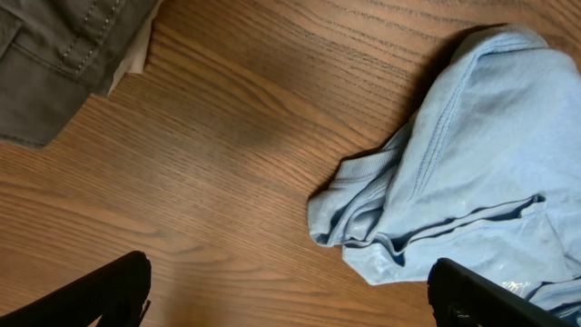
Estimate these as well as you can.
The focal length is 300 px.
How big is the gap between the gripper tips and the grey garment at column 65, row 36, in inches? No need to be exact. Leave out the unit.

5

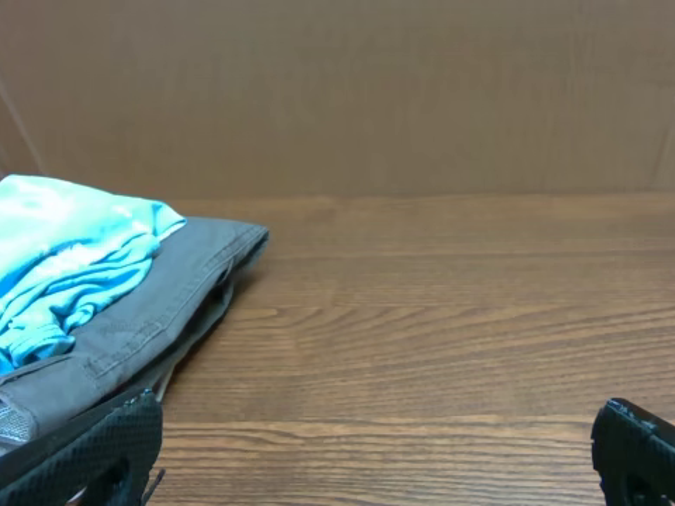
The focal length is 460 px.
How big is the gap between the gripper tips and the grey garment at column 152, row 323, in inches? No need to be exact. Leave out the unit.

10

